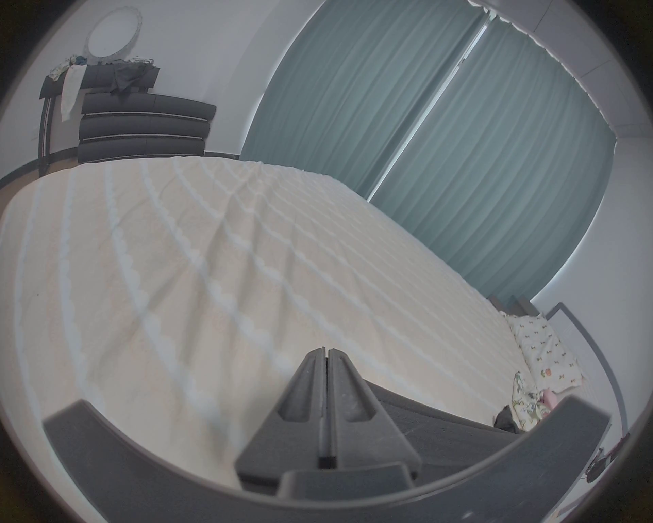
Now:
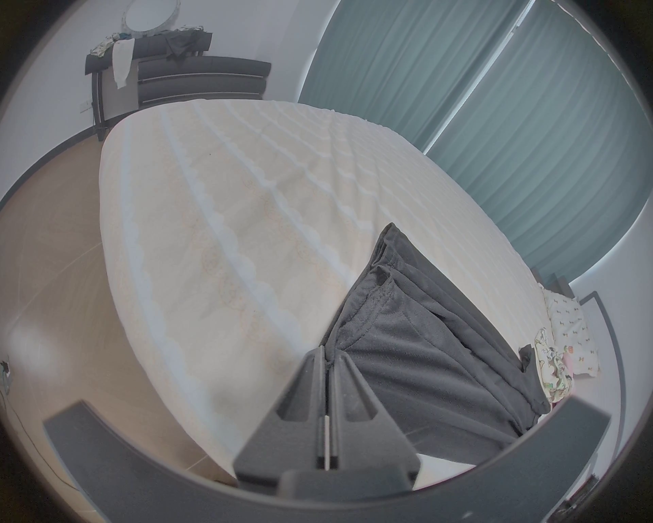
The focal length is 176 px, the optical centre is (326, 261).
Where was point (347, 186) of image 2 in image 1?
[215, 332]
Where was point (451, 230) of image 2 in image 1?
[404, 326]
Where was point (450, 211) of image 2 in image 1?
[402, 285]
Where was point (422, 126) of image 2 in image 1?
[366, 170]
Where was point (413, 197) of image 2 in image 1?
[346, 295]
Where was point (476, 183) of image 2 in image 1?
[425, 223]
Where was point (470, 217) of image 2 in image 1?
[425, 275]
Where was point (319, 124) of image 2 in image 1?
[226, 187]
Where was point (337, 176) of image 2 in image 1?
[203, 309]
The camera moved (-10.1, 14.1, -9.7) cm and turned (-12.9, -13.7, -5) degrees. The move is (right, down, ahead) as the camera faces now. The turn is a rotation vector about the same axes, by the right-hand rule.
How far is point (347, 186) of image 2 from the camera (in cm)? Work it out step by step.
In image 1: (215, 332)
Lens distortion: too large to triangulate
Depth ≈ 26.6 cm
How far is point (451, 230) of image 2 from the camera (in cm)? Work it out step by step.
In image 1: (404, 326)
Lens distortion: too large to triangulate
Depth ≈ 36.4 cm
